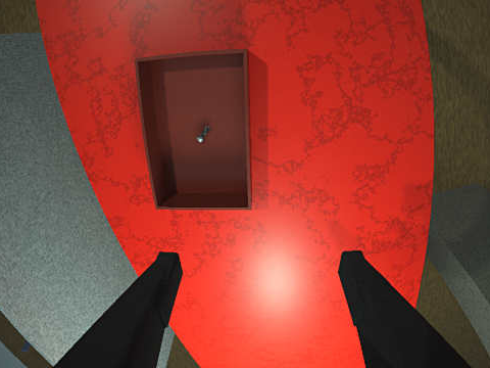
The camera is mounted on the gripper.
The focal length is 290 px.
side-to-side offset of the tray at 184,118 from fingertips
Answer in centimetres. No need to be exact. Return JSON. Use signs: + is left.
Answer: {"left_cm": 10}
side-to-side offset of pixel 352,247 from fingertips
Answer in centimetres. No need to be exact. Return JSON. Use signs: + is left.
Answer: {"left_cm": -16}
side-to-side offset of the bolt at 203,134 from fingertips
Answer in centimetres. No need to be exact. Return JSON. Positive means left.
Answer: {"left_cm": 7}
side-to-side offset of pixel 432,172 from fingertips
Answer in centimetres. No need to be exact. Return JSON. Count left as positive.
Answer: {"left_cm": -28}
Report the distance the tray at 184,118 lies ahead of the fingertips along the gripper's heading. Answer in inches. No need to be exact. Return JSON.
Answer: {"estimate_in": 11}
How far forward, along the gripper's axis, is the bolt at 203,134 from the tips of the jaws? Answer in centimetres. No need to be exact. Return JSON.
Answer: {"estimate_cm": 26}
